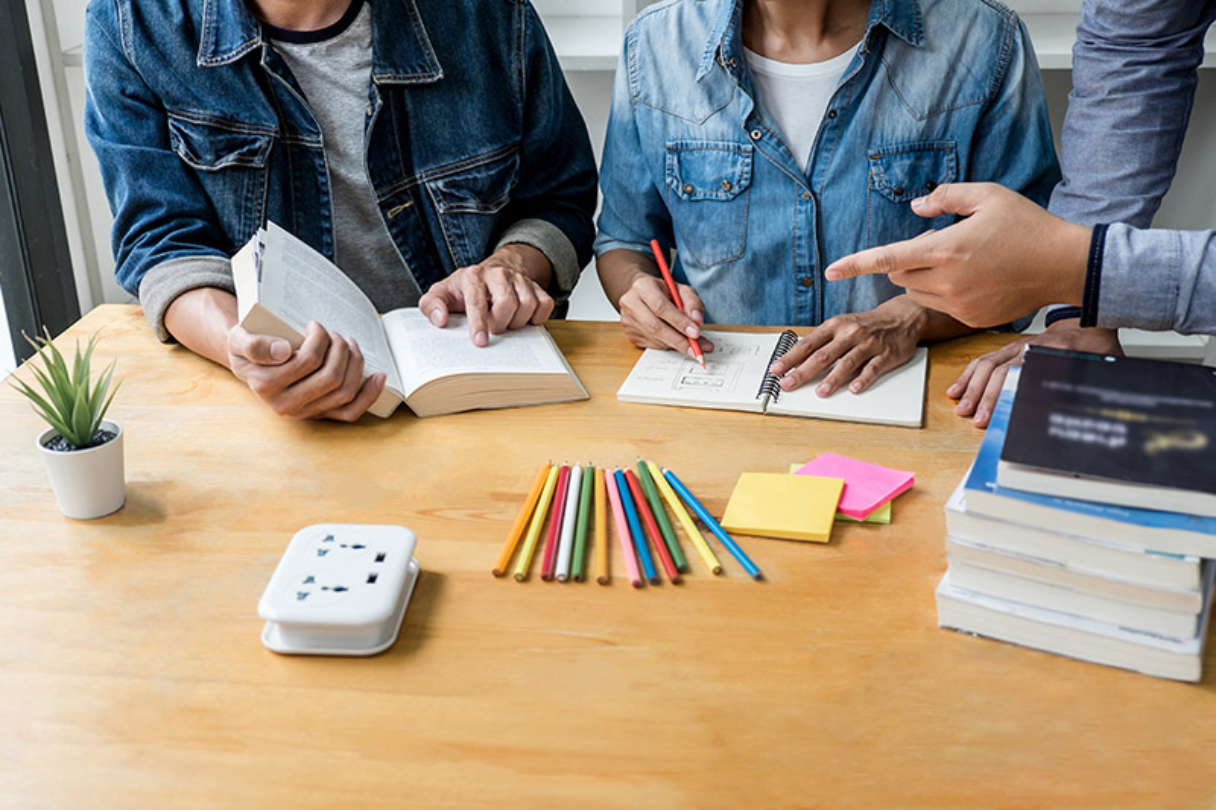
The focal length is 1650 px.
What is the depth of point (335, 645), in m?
1.093
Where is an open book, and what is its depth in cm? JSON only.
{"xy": [397, 335], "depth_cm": 144.2}
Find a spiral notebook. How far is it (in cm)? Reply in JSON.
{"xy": [760, 388], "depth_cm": 136.8}
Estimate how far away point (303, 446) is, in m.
1.311
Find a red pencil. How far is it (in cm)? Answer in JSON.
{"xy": [675, 295], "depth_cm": 147.1}
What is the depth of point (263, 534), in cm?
119.9
